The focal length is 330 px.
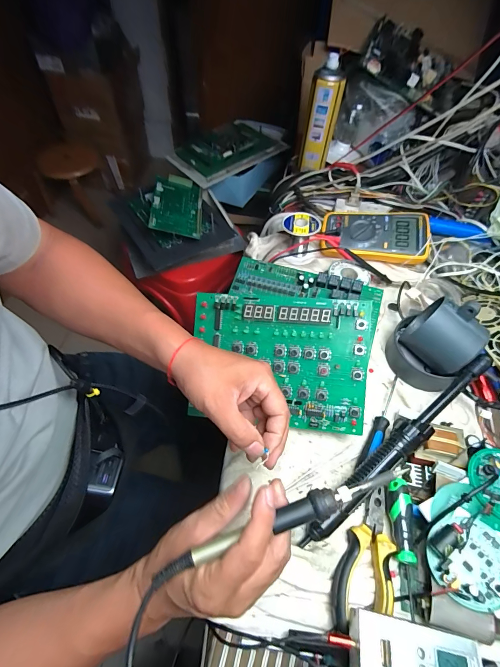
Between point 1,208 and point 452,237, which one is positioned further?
point 452,237

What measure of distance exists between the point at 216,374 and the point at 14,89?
171.0 cm

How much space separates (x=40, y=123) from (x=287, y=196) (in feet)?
4.433

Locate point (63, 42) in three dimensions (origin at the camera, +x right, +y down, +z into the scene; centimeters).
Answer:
(-66.9, -104.7, 119.2)

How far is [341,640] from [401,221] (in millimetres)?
568

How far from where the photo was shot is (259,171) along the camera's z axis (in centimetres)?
94.1

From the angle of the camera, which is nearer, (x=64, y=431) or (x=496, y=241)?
(x=64, y=431)

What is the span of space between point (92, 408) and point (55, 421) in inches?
2.32

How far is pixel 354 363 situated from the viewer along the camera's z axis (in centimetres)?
39.4

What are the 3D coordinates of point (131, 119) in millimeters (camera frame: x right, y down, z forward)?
(-517, -935, 1448)

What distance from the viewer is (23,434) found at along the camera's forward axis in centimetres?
32.1

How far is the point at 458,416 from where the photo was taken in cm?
43.3

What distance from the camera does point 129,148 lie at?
151.4 cm

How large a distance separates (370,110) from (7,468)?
2.946 feet

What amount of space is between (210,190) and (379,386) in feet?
2.314

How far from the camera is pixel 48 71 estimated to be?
127.2 centimetres

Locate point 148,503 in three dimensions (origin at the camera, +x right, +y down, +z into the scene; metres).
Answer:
(-0.149, 0.251, 0.489)

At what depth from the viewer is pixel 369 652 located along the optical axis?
0.874 feet

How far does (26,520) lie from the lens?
339 mm

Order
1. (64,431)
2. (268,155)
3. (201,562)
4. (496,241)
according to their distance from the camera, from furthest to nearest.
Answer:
(268,155) > (496,241) > (64,431) > (201,562)

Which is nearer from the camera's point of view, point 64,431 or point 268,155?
point 64,431

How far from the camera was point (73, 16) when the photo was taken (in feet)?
3.766

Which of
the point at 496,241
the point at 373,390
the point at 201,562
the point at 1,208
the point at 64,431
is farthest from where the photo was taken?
the point at 496,241
